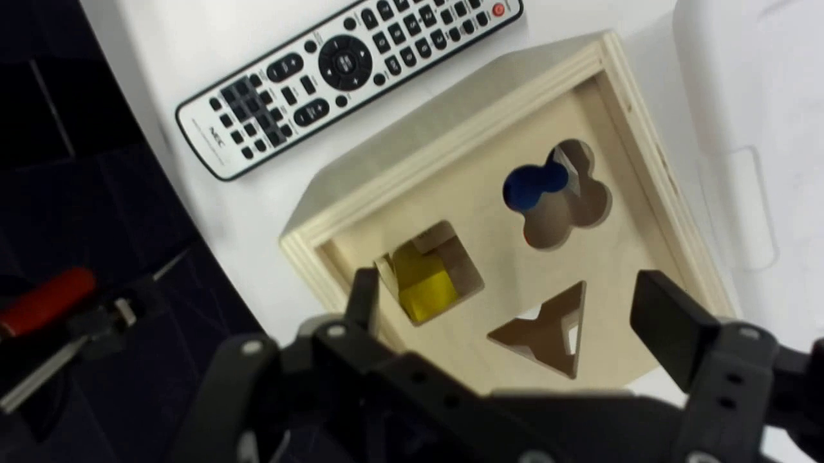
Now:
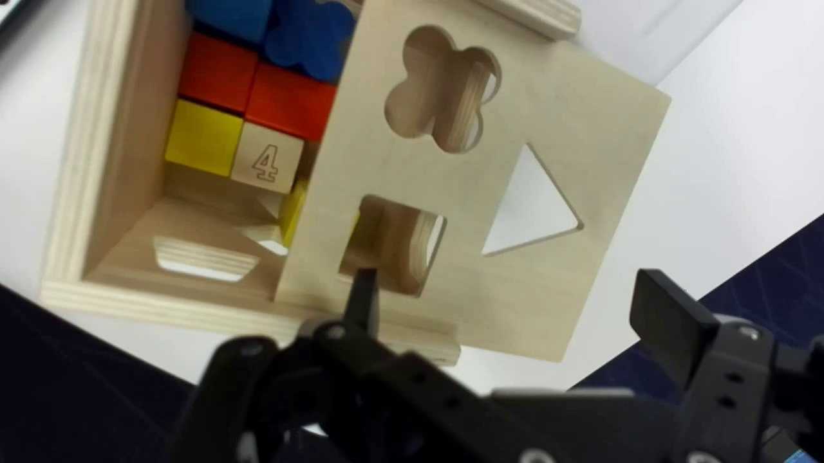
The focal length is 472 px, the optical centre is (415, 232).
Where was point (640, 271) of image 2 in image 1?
on the gripper
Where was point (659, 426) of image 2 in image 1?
on the gripper
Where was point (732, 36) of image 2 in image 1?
out of view
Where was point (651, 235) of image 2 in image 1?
hidden
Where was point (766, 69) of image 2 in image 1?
out of view
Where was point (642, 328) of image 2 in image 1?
on the gripper
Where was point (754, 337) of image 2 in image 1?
on the gripper
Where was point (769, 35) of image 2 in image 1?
out of view
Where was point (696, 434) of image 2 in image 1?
on the gripper
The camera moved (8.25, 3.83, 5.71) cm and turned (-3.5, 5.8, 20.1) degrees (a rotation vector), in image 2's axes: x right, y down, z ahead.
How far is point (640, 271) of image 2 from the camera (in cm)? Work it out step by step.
In image 1: it moves with the camera, so can't triangulate
Depth ~ 15.5 cm
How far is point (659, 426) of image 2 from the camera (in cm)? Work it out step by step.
In image 1: it moves with the camera, so can't triangulate
Depth ~ 8.6 cm
